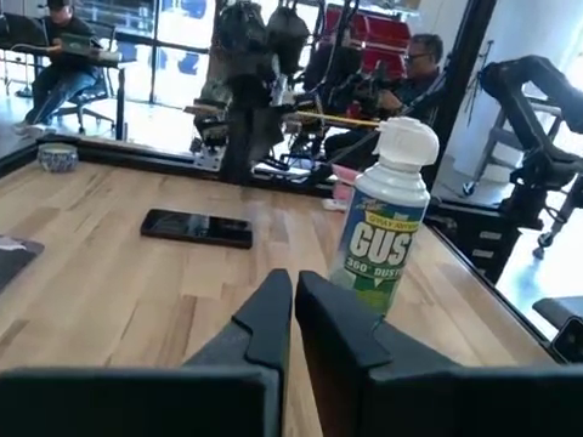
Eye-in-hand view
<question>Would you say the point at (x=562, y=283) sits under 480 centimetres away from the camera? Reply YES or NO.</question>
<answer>YES</answer>
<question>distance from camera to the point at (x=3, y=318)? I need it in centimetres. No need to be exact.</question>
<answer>about 32 centimetres</answer>
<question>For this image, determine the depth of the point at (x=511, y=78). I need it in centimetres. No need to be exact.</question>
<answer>about 75 centimetres</answer>
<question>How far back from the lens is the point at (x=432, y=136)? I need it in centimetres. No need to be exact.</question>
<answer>about 32 centimetres</answer>
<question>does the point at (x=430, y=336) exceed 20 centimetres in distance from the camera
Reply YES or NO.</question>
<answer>YES</answer>
